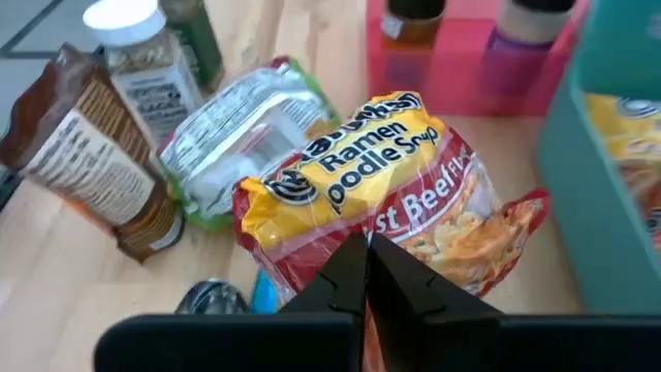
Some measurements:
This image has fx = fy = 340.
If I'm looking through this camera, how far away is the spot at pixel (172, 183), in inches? 8.9 in, roughly.
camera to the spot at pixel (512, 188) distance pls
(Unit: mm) 250 mm from the camera.
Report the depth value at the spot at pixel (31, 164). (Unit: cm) Its depth is about 14.0 cm.
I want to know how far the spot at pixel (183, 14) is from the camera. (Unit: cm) It's 26.4 cm away.
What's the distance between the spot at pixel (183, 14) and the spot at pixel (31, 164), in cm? That's roughly 17.9 cm.
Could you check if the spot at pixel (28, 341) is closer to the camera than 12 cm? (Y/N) N.
